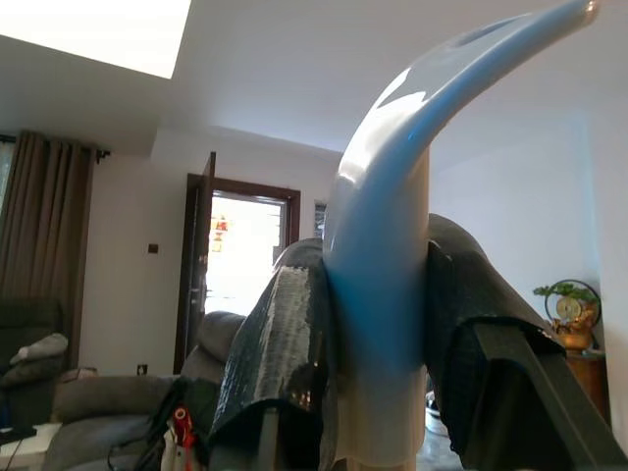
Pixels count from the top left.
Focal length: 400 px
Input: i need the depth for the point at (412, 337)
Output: 8.0 cm
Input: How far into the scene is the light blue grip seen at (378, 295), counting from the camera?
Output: 7.5 cm
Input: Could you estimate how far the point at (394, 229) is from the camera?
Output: 7.0 cm
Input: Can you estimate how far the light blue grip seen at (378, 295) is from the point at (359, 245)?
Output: 1.1 cm
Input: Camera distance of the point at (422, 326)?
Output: 7.9 cm
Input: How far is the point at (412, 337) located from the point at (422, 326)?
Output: 0.3 cm
